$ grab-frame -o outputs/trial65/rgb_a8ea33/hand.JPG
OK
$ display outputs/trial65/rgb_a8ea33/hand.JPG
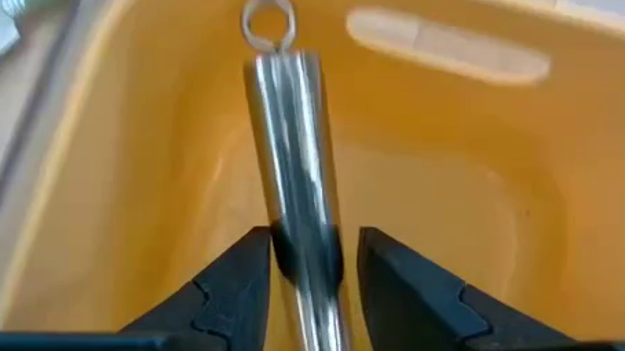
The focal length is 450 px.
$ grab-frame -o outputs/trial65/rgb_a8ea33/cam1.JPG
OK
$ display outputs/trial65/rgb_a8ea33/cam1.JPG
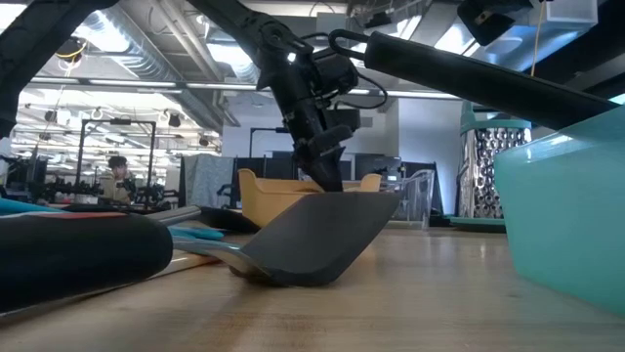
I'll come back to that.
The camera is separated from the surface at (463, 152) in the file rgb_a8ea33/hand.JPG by 16.7 centimetres.
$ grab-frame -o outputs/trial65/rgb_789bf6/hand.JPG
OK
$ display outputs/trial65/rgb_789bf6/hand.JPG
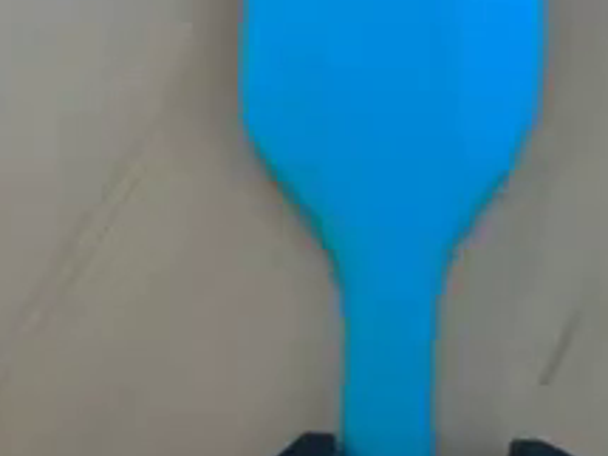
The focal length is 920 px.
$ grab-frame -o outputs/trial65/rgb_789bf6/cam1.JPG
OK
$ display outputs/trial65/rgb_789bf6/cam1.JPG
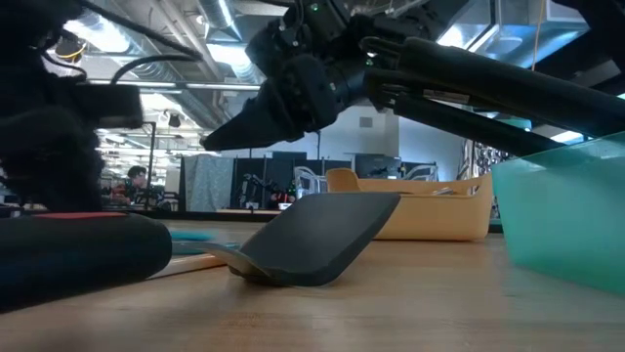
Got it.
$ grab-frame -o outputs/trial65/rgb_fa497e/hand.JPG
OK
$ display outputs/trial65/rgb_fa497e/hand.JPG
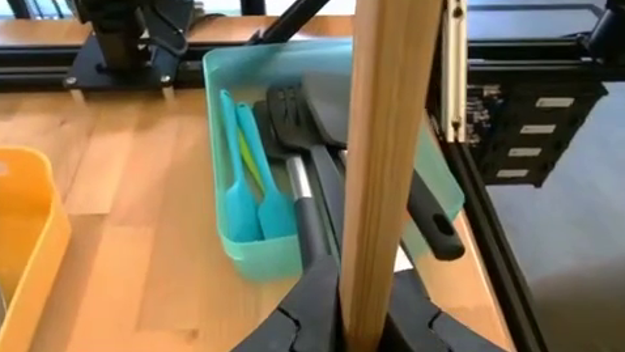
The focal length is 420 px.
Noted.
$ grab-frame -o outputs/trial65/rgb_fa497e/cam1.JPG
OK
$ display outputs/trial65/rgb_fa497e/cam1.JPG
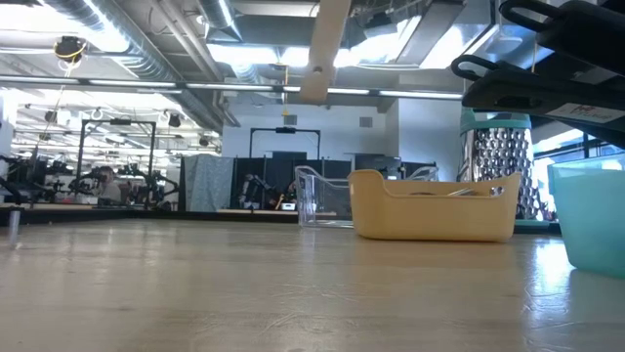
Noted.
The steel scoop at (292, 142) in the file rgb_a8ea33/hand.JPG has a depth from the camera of 9.7 centimetres.
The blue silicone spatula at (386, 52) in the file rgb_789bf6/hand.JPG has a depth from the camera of 10.6 centimetres.
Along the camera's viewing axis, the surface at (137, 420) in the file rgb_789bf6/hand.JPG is 10.1 centimetres out.
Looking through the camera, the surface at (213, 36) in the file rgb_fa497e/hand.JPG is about 58.4 centimetres away.
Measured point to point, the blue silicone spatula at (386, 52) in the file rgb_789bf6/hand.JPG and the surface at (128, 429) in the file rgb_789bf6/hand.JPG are 5.1 centimetres apart.
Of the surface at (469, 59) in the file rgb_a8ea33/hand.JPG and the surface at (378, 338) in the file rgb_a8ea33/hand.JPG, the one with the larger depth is the surface at (469, 59) in the file rgb_a8ea33/hand.JPG.
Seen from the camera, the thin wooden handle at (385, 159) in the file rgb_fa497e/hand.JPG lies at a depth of 5.8 centimetres.
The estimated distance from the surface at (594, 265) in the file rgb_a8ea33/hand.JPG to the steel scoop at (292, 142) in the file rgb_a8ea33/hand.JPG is 11.9 centimetres.
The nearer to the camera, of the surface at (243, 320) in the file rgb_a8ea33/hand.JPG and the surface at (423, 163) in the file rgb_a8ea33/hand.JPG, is the surface at (243, 320) in the file rgb_a8ea33/hand.JPG.
